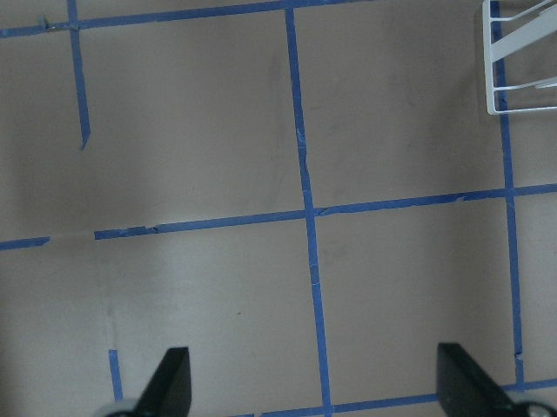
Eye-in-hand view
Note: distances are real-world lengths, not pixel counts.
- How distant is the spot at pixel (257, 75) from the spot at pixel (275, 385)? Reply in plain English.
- That's roughly 36.7 cm.
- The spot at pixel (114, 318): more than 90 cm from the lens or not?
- nope
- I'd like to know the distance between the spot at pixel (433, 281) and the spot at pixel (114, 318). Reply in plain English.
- Straight line: 38.1 cm.
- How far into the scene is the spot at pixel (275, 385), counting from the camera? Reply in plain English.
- 48.6 cm, roughly.
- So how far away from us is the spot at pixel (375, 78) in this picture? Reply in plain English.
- Estimated at 46.5 cm.
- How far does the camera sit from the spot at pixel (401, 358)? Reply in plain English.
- It's about 48.7 cm away.
